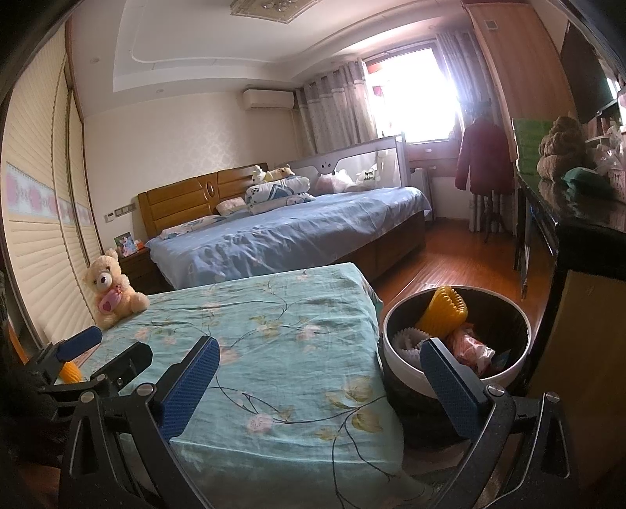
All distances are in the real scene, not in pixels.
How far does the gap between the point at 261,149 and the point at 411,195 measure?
233.6cm

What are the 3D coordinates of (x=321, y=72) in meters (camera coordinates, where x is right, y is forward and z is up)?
(0.044, 2.569, 2.775)

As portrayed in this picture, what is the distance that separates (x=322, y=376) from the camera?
0.892ft

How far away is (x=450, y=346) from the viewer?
0.929 ft

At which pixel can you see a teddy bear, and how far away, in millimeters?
[111,288], 491 millimeters

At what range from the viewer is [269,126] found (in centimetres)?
305.6

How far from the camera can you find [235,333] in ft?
1.29

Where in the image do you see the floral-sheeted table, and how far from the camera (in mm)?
(274, 333), 381 mm

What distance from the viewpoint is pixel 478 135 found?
146.7 centimetres

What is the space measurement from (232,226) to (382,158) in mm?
1411

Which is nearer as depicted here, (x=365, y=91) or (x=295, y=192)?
(x=295, y=192)

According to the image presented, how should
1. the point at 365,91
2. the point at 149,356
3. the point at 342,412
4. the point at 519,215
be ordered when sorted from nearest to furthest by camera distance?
1. the point at 149,356
2. the point at 342,412
3. the point at 519,215
4. the point at 365,91

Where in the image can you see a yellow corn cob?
(69, 371)

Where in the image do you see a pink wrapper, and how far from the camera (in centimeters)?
[469, 349], 23.7 centimeters

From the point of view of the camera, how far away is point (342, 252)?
44.59 inches

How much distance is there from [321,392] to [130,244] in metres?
2.55

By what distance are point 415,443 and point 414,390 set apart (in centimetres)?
6.8

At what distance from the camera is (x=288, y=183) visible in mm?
2042

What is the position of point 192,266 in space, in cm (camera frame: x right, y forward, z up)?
(-43.1, 75.3, 1.0)

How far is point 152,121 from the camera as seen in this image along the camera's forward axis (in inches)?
76.82

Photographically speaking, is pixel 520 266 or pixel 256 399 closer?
pixel 256 399
